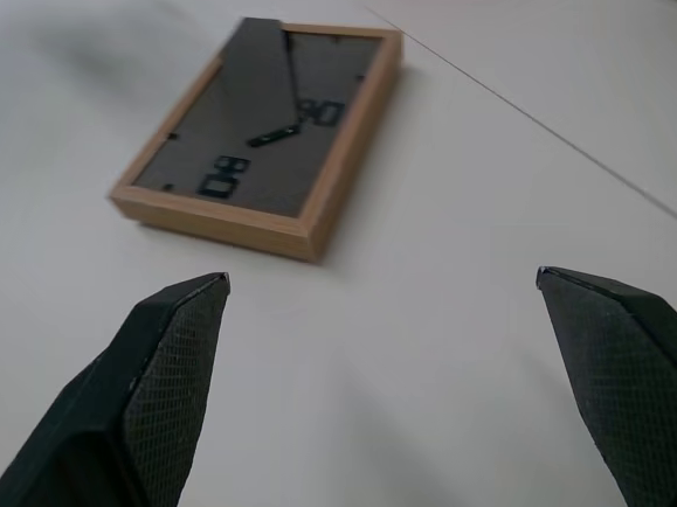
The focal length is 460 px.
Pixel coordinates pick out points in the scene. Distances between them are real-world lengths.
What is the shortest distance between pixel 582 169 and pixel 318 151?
0.134 meters

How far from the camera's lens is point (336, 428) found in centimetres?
17.7

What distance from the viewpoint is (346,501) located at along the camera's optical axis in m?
0.163

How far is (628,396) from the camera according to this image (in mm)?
72

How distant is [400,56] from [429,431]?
0.223m

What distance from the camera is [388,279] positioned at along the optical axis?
21.3cm

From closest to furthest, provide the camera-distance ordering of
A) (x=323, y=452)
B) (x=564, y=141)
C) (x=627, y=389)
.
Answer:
(x=627, y=389) < (x=323, y=452) < (x=564, y=141)

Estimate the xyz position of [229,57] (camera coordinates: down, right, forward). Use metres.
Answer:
(-0.126, -0.070, 0.292)

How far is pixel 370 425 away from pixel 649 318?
0.409 ft

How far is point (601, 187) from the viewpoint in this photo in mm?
223

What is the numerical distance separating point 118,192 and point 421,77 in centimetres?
19.1

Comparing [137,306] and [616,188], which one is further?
[616,188]

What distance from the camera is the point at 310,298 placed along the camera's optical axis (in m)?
0.213

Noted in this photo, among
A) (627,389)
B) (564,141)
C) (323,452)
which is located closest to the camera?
(627,389)

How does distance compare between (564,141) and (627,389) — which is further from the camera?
(564,141)

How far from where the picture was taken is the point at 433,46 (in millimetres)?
305

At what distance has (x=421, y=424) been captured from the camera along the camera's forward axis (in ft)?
0.570

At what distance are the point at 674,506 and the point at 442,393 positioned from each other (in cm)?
11.9

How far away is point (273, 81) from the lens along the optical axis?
270 mm

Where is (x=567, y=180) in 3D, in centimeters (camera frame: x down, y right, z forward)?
(-3.7, 11.5, 23.0)

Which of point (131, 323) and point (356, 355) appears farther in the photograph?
point (356, 355)

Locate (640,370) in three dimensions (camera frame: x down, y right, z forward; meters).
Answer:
(0.018, 0.045, 0.069)

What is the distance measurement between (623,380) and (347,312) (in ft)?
0.459
